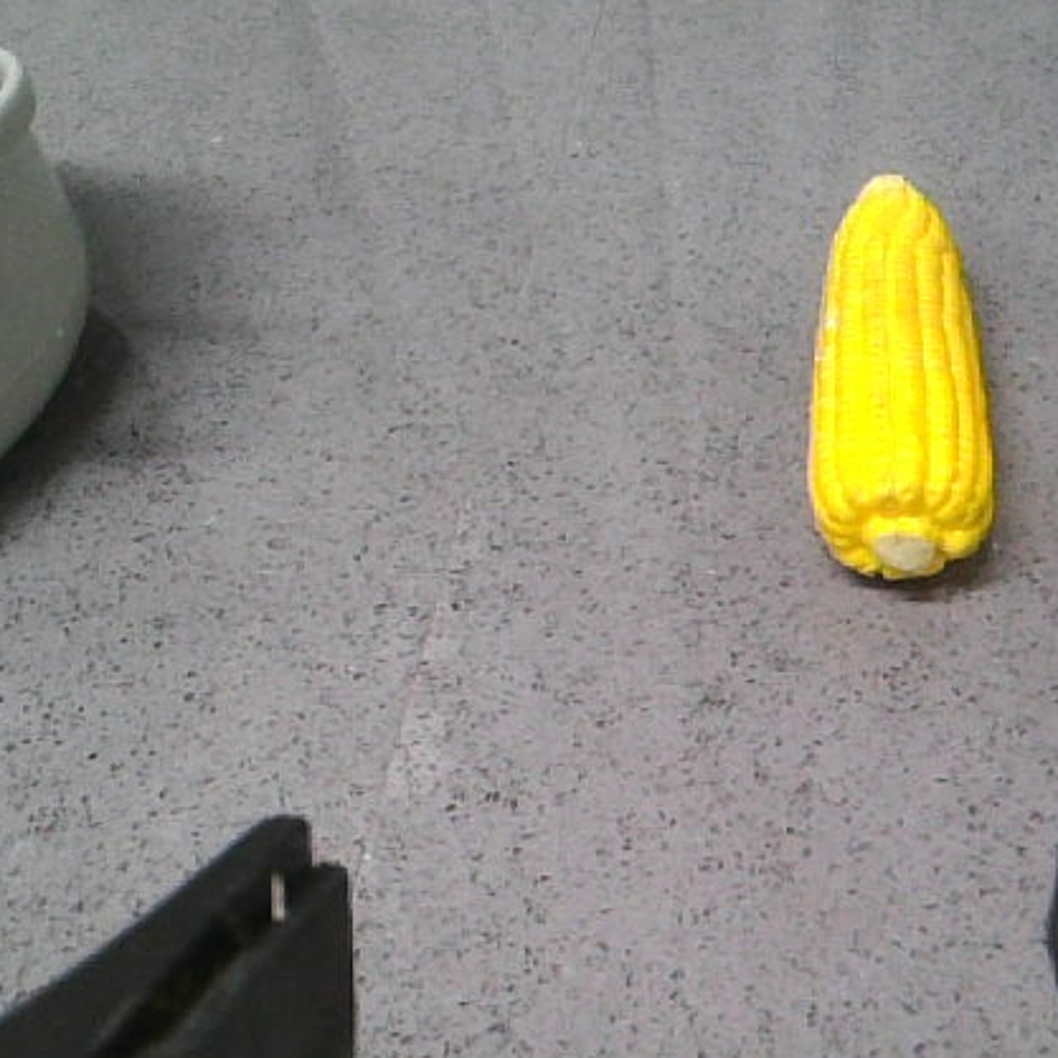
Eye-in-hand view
**Is the corn at <899, 445>'s width under 0.024 m?**
nope

